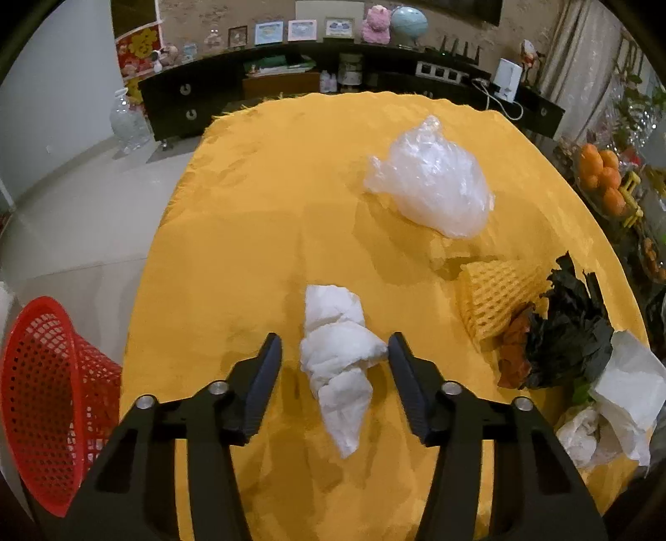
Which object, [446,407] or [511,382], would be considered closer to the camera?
[446,407]

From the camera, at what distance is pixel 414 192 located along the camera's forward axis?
0.511 feet

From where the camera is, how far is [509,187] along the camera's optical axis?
0.778 ft

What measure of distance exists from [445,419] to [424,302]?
0.09m

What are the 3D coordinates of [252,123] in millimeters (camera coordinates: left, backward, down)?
(108, -286, -203)

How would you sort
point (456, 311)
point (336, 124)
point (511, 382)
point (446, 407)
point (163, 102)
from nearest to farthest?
point (446, 407) → point (511, 382) → point (456, 311) → point (336, 124) → point (163, 102)

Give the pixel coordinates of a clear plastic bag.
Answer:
[428,187]

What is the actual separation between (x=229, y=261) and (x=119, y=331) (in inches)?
24.83

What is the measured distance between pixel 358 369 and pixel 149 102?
137.2cm

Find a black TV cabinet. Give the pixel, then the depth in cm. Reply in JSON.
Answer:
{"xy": [218, 80], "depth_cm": 79.7}

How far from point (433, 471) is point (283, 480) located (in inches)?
3.00

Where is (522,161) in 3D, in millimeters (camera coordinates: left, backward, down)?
(-291, -285, -177)

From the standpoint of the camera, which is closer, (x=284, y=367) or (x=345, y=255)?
(x=284, y=367)

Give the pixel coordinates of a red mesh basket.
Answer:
(37,399)

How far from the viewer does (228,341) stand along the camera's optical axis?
0.439 ft

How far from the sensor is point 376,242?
177 mm

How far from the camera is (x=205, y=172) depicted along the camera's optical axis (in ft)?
0.73

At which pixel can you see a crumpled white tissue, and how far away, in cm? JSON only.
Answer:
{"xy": [339, 354], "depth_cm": 11.1}

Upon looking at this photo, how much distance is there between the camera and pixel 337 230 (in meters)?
0.18

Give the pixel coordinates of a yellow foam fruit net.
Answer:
(495, 295)

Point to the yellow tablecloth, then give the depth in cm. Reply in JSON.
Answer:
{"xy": [258, 217], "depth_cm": 18.8}

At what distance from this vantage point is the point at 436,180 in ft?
0.48

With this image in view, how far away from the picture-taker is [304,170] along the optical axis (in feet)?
0.73
